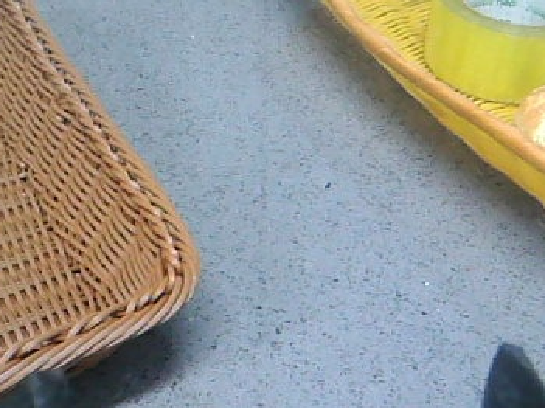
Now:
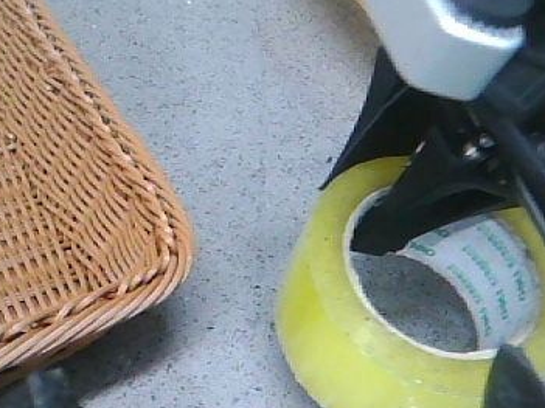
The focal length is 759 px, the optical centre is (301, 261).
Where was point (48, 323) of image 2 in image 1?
[60, 340]
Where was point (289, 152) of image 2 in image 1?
[289, 179]
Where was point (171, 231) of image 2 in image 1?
[176, 253]
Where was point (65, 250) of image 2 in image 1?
[75, 273]
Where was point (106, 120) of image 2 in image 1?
[114, 149]
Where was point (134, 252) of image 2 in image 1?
[141, 273]
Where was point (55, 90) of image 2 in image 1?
[65, 121]
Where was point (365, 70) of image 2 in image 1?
[362, 100]
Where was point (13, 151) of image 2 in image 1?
[24, 179]
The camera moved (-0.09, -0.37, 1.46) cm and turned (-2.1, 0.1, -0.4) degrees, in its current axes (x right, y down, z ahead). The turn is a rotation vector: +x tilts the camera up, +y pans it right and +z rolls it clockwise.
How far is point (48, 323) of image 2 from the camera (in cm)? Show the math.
In image 1: (60, 340)
Lens distortion: small
With the camera's turn undone = (60, 340) rotated by (2.1, -0.1, 0.4) degrees = (59, 310)
Parallax in y = 310 - 323 = -13 px
Pixels from centre = 310 - 261 = 49 px
Depth = (focal length · move down - pixels from centre · move ahead) / parallax = (759 · (-0.37) - 49 · 1.46) / (-13) = (-280.83 - 71.54) / (-13) = -352.37 / (-13) = 27.1 cm
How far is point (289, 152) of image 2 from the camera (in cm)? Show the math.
In image 1: (289, 179)
Lens distortion: small
With the camera's turn undone = (289, 179) rotated by (2.1, -0.1, 0.4) degrees = (288, 151)
Parallax in x = 288 - 289 = -1 px, too small to triangulate
Depth ≈ 44.2 cm
